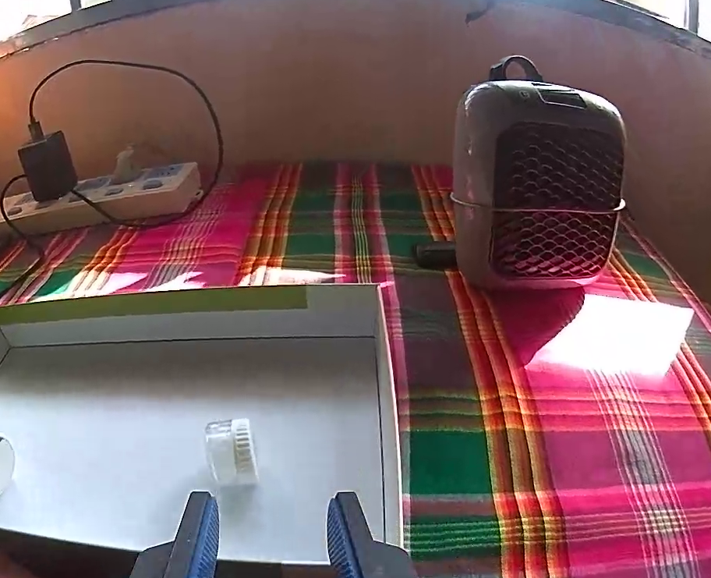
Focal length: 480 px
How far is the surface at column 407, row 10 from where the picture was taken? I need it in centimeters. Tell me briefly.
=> In this image, the depth of the surface at column 407, row 10 is roughly 42.3 centimeters.
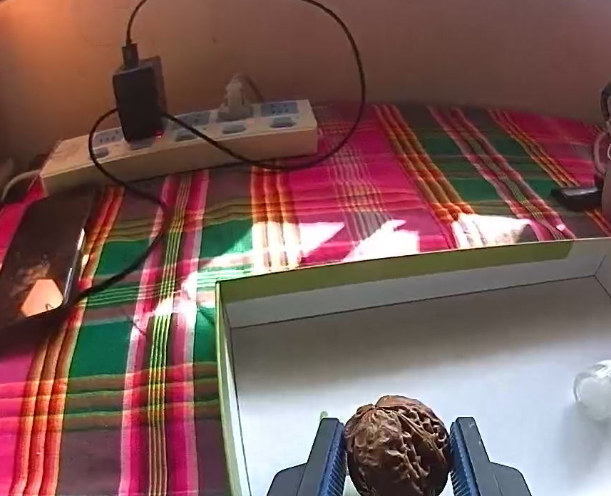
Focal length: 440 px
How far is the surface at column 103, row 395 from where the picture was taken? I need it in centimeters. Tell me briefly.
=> In this image, the depth of the surface at column 103, row 395 is roughly 20.1 centimeters.
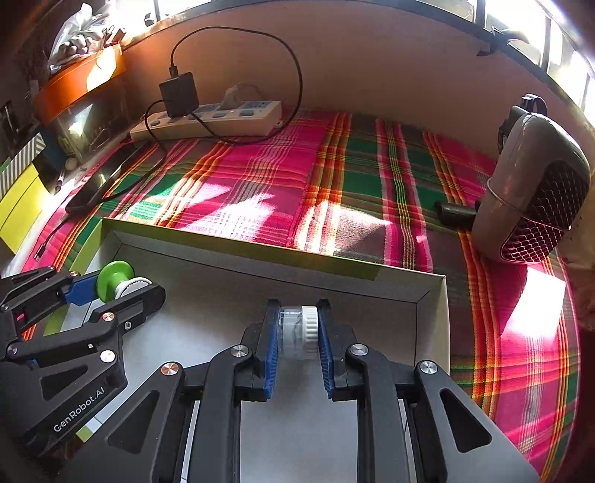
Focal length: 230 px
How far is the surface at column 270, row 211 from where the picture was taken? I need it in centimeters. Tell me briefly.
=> In this image, the depth of the surface at column 270, row 211 is roughly 18.0 centimeters.
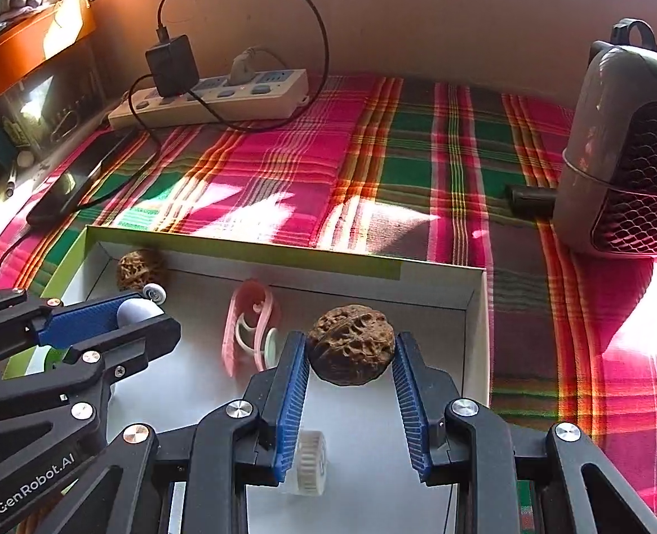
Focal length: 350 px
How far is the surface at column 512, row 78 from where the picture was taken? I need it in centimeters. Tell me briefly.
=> In this image, the depth of the surface at column 512, row 78 is roughly 31.2 centimeters.
